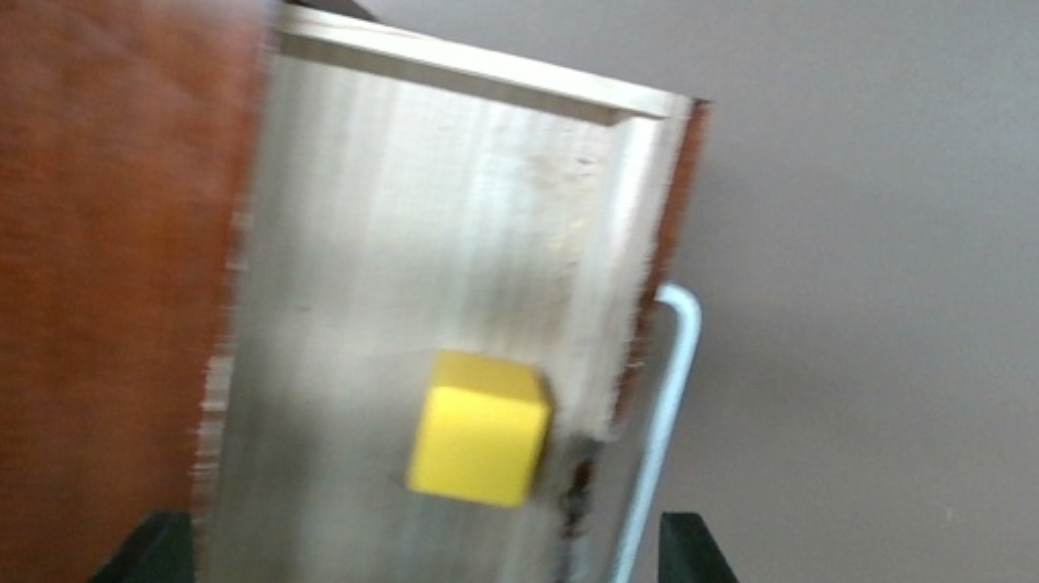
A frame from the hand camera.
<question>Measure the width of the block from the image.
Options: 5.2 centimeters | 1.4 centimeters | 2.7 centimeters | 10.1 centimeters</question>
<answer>5.2 centimeters</answer>
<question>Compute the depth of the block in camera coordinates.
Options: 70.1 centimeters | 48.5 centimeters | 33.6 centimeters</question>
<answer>33.6 centimeters</answer>
